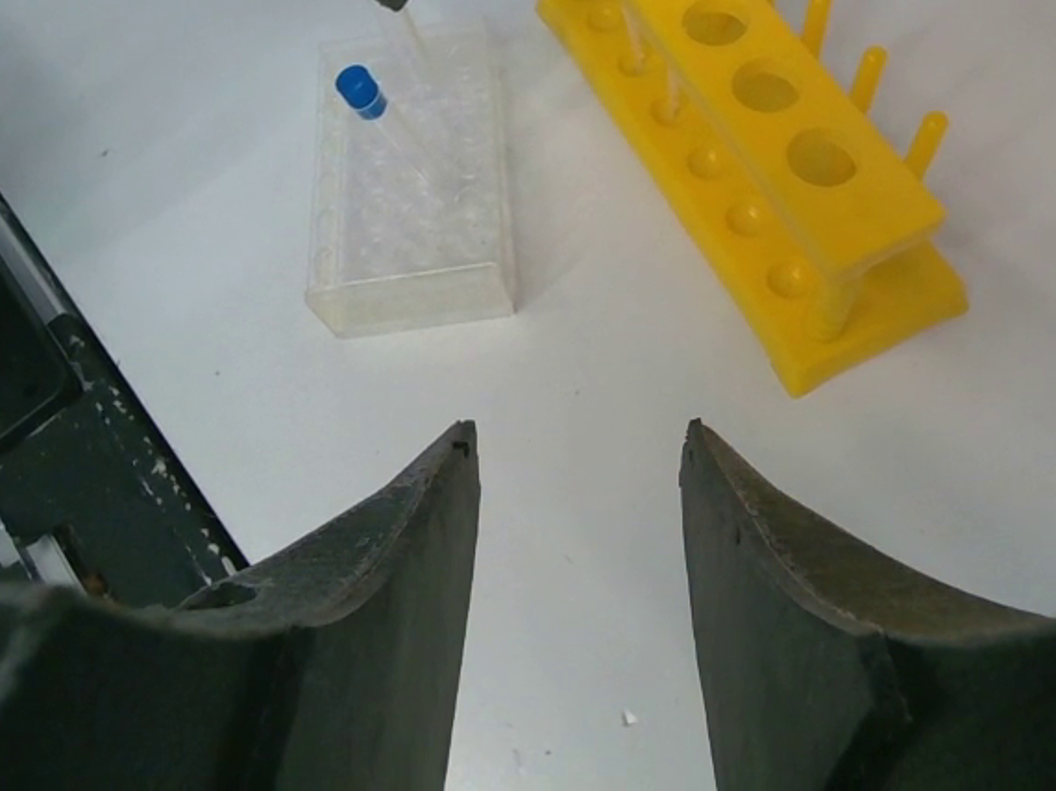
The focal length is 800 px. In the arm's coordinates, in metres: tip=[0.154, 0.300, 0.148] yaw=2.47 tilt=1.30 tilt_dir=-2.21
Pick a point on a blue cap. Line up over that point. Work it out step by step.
Blue cap: at (356, 84)
Where the gripper would land: (629, 556)
Offset right in the image ≈ -0.085 m
Offset up in the image ≈ 0.147 m
Image right, in the arm's axes = (cos(yaw), sin(yaw)) = (cos(2.47), sin(2.47)) = (-0.783, 0.622)
Image up, in the arm's axes = (-sin(yaw), cos(yaw)) = (-0.622, -0.783)
Move = offset right × image right + offset up × image up = -0.085 × (-0.783, 0.622) + 0.147 × (-0.622, -0.783) = (-0.025, -0.168) m
Goal = tip + move = (0.154, 0.300) + (-0.025, -0.168) = (0.129, 0.132) m
Distance to move = √((-0.025)² + (-0.168)²) = 0.170 m
Already lined up (within 0.02 m)? 0.170 ≥ 0.02, so no
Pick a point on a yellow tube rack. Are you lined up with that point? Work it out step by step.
Yellow tube rack: at (809, 209)
Where the gripper would land: (629, 556)
Offset right in the image ≈ 0.059 m
Offset up in the image ≈ 0.084 m
Image right, in the arm's axes = (cos(yaw), sin(yaw)) = (cos(2.47), sin(2.47)) = (-0.783, 0.622)
Image up, in the arm's axes = (-sin(yaw), cos(yaw)) = (-0.622, -0.783)
Move = offset right × image right + offset up × image up = 0.059 × (-0.783, 0.622) + 0.084 × (-0.622, -0.783) = (-0.098, -0.029) m
Goal = tip + move = (0.154, 0.300) + (-0.098, -0.029) = (0.056, 0.271) m
Distance to move = √((-0.098)² + (-0.029)²) = 0.102 m
Lined up (within 0.02 m)? 0.102 ≥ 0.02, so no
